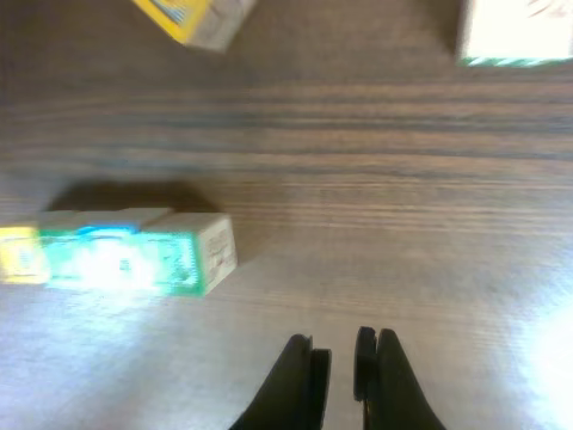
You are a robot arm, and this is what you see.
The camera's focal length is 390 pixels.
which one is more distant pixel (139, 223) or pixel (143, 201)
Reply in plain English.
pixel (143, 201)
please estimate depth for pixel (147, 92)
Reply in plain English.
I'd estimate 18.9 cm.
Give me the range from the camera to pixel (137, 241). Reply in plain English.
Looks like 17.8 cm.
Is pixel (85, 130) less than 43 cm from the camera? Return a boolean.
true
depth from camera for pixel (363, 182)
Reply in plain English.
That's 16.8 cm.
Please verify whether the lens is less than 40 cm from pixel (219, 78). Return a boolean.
true
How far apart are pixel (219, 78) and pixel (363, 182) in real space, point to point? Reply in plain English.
My estimate is 7.9 cm.
